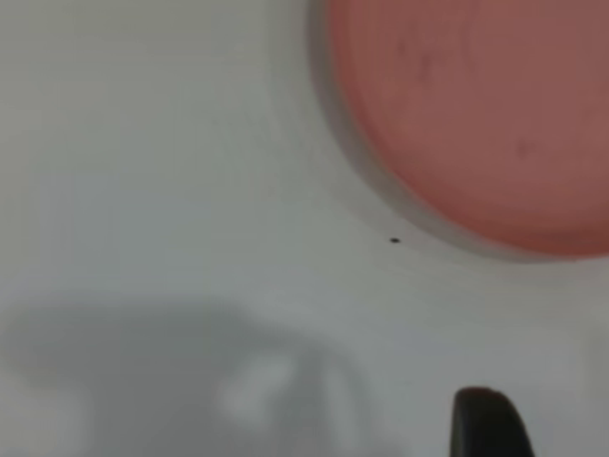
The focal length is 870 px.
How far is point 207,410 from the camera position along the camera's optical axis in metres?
0.34

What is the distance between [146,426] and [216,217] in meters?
0.09

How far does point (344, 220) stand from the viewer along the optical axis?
36.1cm

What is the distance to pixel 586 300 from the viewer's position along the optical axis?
0.37m

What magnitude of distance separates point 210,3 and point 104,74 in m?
0.05

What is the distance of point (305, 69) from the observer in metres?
0.37

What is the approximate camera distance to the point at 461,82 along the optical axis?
0.37 meters

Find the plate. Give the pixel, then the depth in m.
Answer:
(545, 64), 0.381 m

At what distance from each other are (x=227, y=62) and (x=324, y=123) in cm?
4.7

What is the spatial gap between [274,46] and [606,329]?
0.18 meters

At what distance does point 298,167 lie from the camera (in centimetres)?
36.1

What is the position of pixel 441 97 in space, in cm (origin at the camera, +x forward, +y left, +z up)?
(37.2, -5.8, 5.5)

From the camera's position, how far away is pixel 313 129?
364mm

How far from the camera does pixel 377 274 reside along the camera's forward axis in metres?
0.36

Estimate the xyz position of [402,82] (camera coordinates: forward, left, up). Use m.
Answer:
(0.370, -0.042, 0.062)
